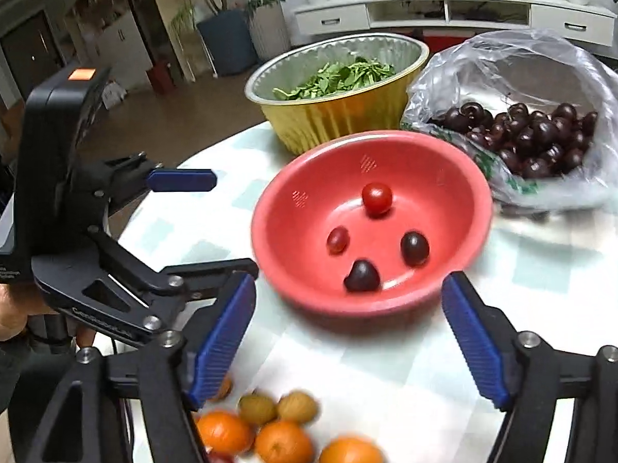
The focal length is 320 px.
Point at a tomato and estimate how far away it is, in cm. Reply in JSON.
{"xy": [376, 195], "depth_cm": 29.7}
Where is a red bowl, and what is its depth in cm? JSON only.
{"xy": [442, 197], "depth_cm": 27.9}
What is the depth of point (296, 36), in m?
2.221
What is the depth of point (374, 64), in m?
0.435
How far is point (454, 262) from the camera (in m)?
0.190
